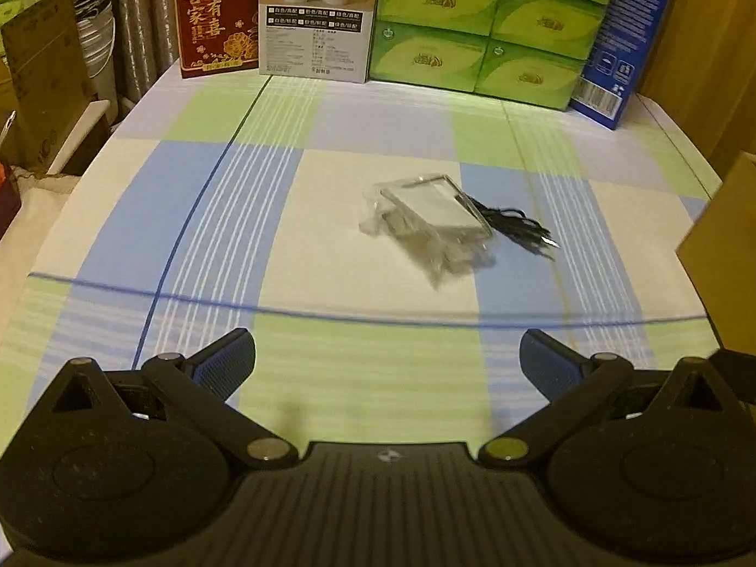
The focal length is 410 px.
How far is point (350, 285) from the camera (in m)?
0.271
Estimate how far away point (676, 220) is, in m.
0.374
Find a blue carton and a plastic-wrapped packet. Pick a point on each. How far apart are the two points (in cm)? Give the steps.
Blue carton: pixel (609, 77), depth ≈ 45.1 cm
Plastic-wrapped packet: pixel (424, 213), depth ≈ 26.8 cm
Difference in the image plane ≈ 32.8 cm
Depth difference = 45.1 - 26.8 = 18.3 cm
Distance = √(difference in the image plane² + depth difference²) = √(32.8² + 18.3²) = 37.6 cm
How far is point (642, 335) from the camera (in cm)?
26.8
